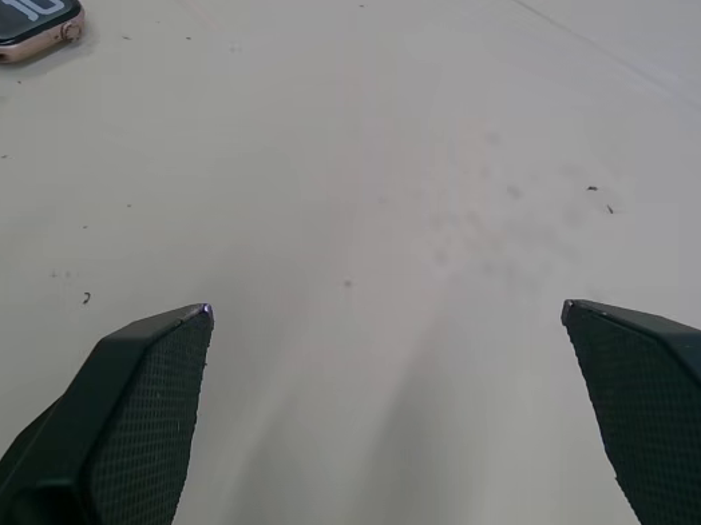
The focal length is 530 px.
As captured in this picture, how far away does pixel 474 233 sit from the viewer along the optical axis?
195 millimetres

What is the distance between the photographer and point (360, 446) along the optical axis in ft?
0.46

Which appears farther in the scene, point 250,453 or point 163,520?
point 250,453

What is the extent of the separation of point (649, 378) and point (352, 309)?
0.313ft

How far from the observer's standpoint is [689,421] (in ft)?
0.22

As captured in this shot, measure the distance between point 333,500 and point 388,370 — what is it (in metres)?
0.04

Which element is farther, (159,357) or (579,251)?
(579,251)

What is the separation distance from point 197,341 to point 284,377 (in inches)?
2.09

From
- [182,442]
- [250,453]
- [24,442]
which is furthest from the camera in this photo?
[250,453]

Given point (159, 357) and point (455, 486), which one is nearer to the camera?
point (159, 357)

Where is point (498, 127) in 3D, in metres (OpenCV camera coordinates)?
(0.065, -0.059, 0.232)

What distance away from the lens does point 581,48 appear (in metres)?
0.29

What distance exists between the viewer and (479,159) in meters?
0.22

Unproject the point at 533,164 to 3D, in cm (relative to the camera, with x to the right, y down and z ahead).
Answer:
(7.8, -4.1, 22.6)

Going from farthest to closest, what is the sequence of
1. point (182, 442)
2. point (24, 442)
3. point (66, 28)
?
1. point (66, 28)
2. point (182, 442)
3. point (24, 442)

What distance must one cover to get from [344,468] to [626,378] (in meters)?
0.08

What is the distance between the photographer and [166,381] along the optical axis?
0.254ft

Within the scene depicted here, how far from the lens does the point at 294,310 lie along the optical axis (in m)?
0.15

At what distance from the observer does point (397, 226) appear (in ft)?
0.61

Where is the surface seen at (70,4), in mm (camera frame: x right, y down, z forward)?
(-100, -92, 183)

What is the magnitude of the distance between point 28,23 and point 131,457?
17.3 centimetres

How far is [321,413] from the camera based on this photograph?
0.464 feet
